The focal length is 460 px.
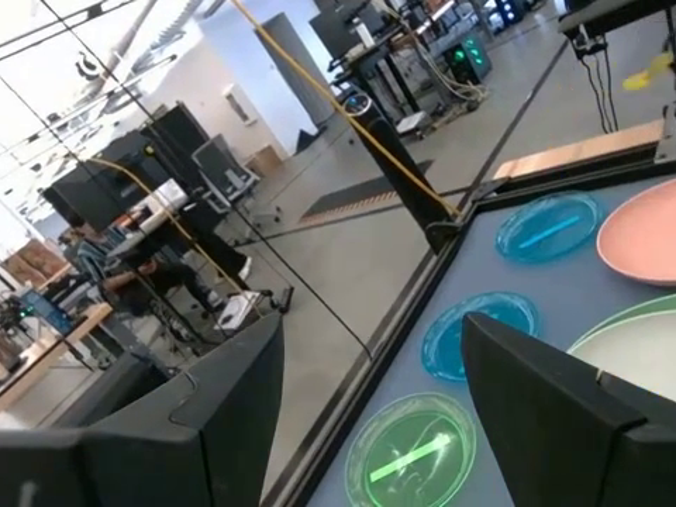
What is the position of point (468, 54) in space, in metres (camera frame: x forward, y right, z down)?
(4.577, 1.296, -1.985)

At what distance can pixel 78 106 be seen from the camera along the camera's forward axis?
3.840 metres

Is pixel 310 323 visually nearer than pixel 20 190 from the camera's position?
Yes

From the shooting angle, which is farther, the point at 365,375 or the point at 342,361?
the point at 342,361

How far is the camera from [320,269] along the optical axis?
11.330 feet

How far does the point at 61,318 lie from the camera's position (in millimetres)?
2347

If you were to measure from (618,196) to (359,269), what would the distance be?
2.427 meters

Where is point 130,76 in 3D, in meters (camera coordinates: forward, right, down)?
(4.489, -2.071, -1.760)

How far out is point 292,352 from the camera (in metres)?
2.699

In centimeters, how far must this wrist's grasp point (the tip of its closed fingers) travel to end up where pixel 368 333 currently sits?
233.8

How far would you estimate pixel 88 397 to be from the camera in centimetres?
229.4

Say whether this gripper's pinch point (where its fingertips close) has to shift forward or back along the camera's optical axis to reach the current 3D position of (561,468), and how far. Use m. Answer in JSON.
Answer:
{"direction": "back", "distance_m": 0.041}

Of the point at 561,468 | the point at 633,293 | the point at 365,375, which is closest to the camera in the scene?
the point at 561,468

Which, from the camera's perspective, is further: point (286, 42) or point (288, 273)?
point (286, 42)

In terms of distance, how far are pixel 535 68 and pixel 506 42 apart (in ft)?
4.229

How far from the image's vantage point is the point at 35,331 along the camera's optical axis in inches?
97.04

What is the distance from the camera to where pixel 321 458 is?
0.572m

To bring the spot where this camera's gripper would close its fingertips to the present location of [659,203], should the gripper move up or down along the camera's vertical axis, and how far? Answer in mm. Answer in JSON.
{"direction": "up", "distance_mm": 85}

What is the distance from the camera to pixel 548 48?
176.59 inches

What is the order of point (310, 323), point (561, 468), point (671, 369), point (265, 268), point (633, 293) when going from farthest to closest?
point (265, 268) → point (310, 323) → point (633, 293) → point (671, 369) → point (561, 468)

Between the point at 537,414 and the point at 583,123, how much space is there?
3.280 meters

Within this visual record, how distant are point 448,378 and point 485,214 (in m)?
0.386

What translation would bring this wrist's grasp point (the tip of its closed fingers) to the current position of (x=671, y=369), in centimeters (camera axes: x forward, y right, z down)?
(28.4, 27.8, 8.0)

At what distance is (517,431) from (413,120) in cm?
478.9

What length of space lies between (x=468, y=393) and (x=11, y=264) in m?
3.278

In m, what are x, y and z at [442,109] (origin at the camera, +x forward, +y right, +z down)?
(4.743, 1.081, -1.489)

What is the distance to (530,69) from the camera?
14.126 ft
